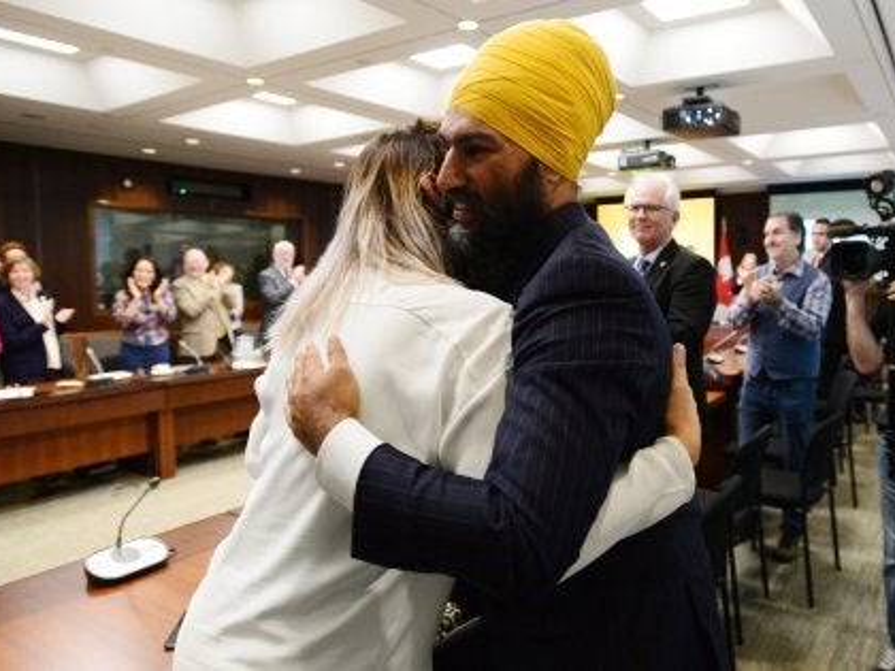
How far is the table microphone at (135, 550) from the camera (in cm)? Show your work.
Edge pixels: (161, 479), (85, 575)
Actual size across the view ≈ 27.3 cm
Apparent size = sqrt((161 - 85)^2 + (575 - 479)^2) = 122 px
Focal length ≈ 720 px
Distance = focal length * actual size / apparent size = 720 * 27.3 / 122 = 161.1 cm
